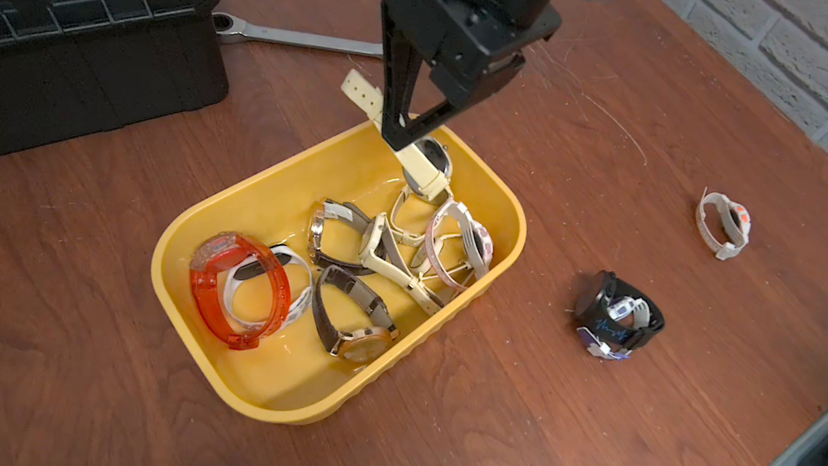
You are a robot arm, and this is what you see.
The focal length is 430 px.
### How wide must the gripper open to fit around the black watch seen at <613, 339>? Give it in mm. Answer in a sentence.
The real width of the black watch seen at <613, 339> is roughly 60mm.

